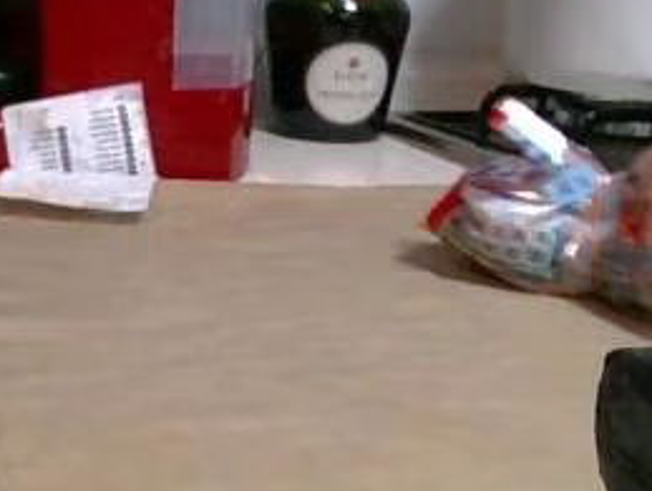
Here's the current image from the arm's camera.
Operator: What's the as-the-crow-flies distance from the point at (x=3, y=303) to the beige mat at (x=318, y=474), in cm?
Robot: Approximately 14.3 centimeters.
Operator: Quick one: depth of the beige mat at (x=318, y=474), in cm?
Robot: Approximately 24.9 centimeters.
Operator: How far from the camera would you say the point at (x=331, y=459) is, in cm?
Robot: Approximately 25.7 centimeters.
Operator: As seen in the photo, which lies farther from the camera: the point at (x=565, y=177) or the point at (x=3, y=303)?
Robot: The point at (x=565, y=177).
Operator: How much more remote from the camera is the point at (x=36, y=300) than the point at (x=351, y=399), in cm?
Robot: Approximately 5.0 centimeters.
